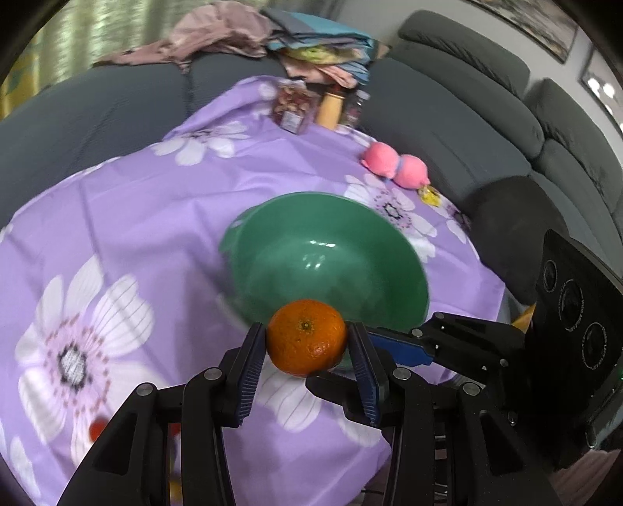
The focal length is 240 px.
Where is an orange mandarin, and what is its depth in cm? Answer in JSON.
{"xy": [306, 336], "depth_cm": 10.5}
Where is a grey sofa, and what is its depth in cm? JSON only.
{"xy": [467, 129], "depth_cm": 50.6}
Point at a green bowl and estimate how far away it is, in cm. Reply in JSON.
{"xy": [331, 260], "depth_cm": 31.5}
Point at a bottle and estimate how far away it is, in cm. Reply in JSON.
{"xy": [330, 110], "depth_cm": 60.1}
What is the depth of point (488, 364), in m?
0.100
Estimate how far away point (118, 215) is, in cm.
26.1
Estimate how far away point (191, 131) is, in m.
0.429
